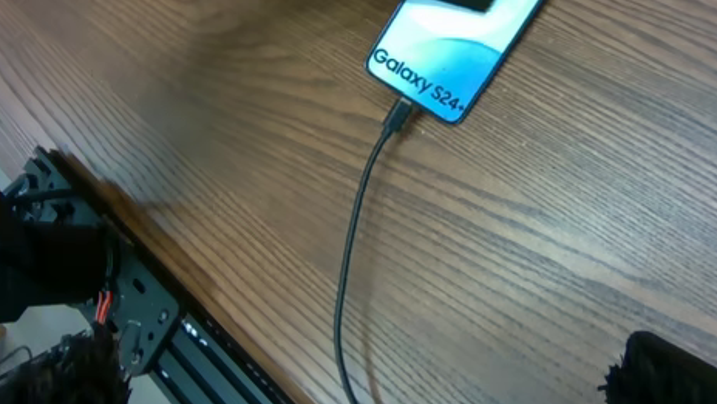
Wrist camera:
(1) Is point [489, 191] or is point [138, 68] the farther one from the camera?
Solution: When point [489, 191] and point [138, 68] are compared by camera distance, the farther is point [138, 68].
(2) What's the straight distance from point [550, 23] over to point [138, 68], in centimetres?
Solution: Point [138, 68] lies at a distance from point [550, 23] of about 37.3 cm.
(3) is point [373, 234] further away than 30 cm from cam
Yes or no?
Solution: yes
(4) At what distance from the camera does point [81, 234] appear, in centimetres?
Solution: The z-distance from the camera to point [81, 234] is 39.5 cm.
